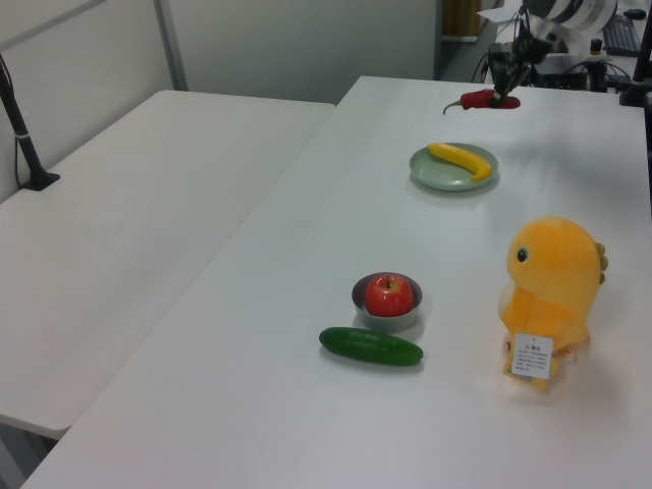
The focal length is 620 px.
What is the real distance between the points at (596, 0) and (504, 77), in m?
0.240
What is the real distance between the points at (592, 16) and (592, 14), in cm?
0.4
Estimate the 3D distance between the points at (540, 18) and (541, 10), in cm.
12.4
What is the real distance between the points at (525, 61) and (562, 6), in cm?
18.8
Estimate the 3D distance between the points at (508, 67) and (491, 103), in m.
0.085
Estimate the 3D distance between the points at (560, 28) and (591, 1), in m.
0.126
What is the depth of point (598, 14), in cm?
117.1
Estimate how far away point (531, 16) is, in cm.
129.9
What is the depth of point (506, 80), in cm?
134.7
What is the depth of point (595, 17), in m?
1.175
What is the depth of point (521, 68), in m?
1.351
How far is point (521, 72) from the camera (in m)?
1.363
